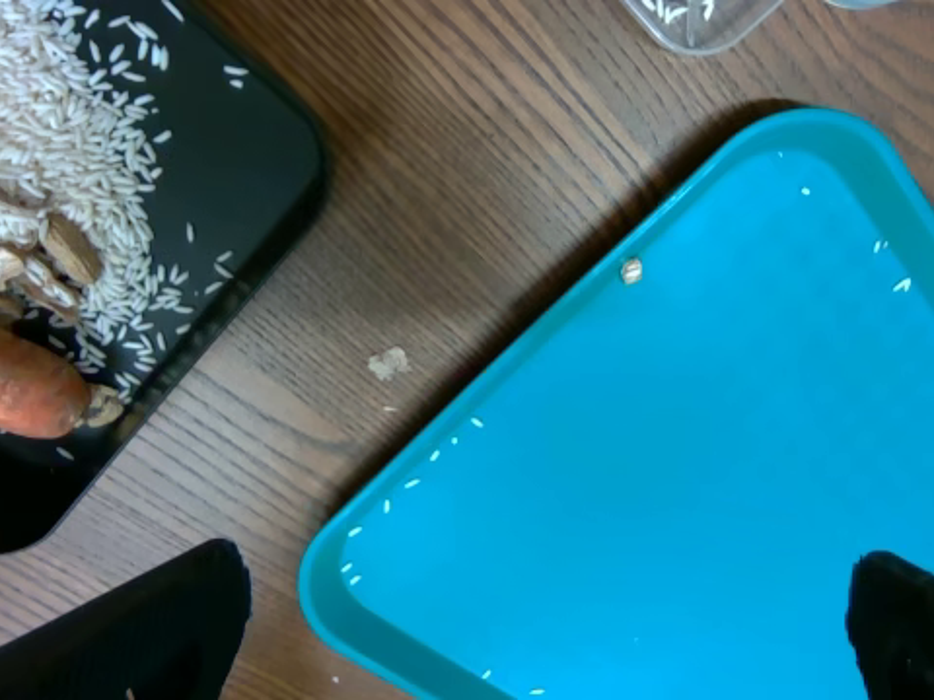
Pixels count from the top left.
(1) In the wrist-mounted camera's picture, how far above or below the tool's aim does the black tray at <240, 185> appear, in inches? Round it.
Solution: 1 inch up
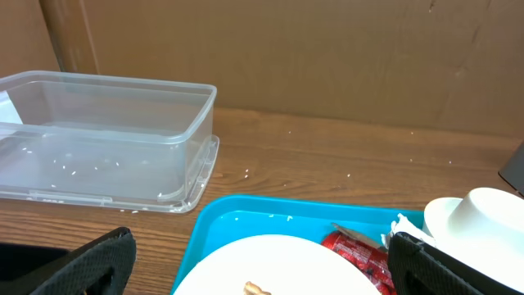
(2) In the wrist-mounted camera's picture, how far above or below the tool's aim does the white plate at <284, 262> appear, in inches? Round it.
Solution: 6 inches down
